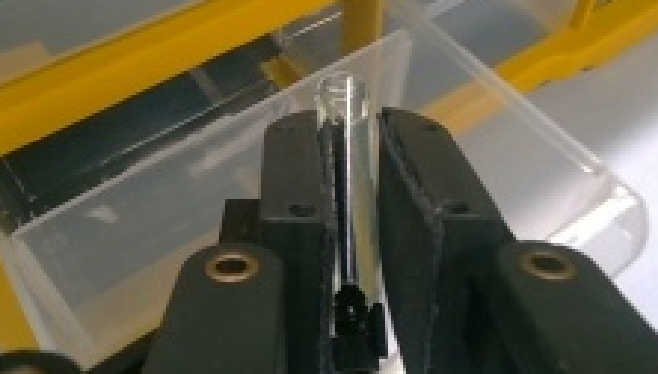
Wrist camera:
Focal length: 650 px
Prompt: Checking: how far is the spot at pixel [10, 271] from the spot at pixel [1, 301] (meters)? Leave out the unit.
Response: 0.041

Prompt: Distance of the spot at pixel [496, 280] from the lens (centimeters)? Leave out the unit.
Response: 7.4

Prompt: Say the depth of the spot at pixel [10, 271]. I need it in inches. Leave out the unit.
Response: 4.9

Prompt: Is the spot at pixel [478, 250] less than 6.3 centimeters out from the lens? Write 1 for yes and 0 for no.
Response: 0

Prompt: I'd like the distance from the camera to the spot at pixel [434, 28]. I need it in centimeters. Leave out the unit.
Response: 17.2

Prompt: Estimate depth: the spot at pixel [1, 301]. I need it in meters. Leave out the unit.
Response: 0.159

